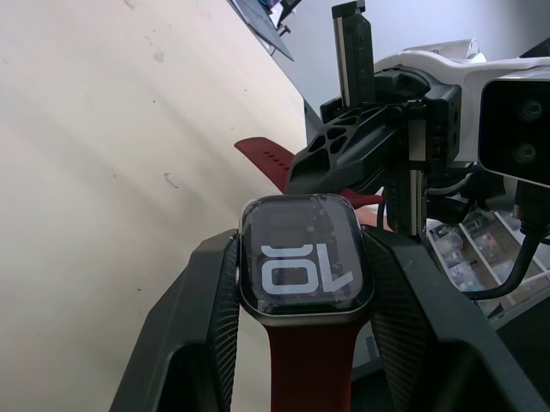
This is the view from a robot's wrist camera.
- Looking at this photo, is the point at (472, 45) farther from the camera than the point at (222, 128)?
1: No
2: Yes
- 1
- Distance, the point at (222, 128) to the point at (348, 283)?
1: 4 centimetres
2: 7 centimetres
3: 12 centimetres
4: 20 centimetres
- 4
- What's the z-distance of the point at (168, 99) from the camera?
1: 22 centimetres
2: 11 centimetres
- 1
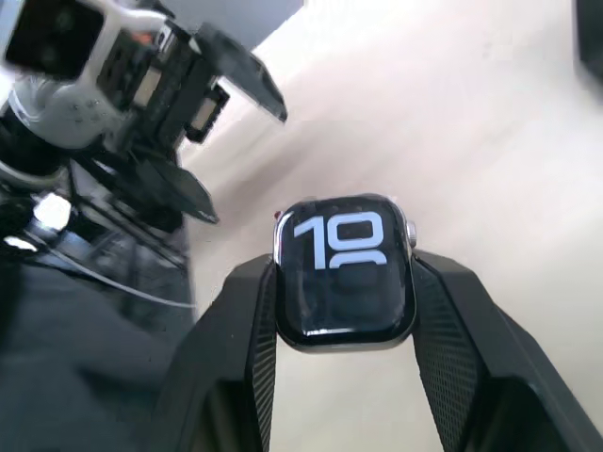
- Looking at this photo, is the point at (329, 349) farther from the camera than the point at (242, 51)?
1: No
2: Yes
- 1
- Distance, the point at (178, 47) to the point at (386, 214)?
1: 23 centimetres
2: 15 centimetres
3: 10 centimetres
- 2
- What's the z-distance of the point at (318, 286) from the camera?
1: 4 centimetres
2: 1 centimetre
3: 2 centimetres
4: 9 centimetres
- 4
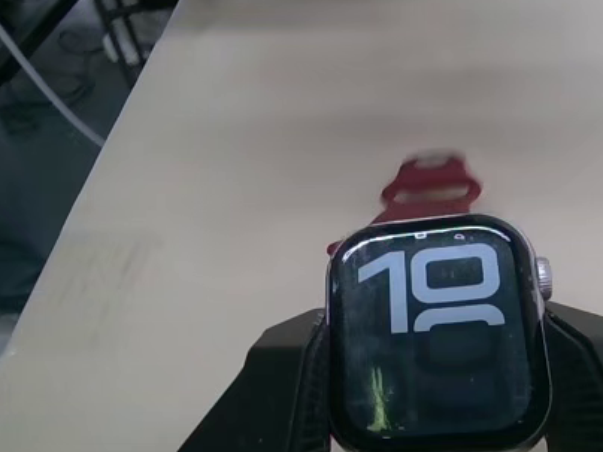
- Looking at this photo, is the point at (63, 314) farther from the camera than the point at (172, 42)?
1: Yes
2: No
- 2
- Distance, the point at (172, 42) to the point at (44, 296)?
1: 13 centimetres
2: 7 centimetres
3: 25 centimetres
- 1
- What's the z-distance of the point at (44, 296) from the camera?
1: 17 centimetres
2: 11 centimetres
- 1
